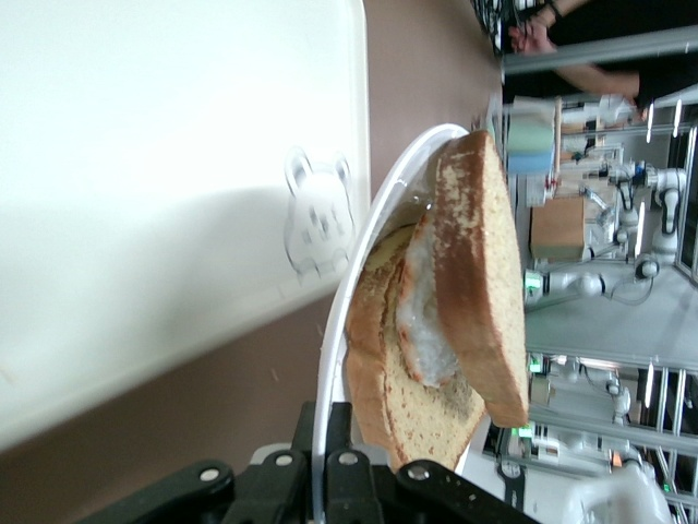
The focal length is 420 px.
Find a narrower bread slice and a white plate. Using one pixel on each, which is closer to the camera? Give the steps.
Narrower bread slice: pixel (476, 248), depth ≈ 13.8 cm
White plate: pixel (404, 197), depth ≈ 17.0 cm
Comparison: 13.8 < 17.0
Closer: narrower bread slice
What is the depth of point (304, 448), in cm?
12.8
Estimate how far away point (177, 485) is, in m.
0.105
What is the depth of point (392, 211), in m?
0.169
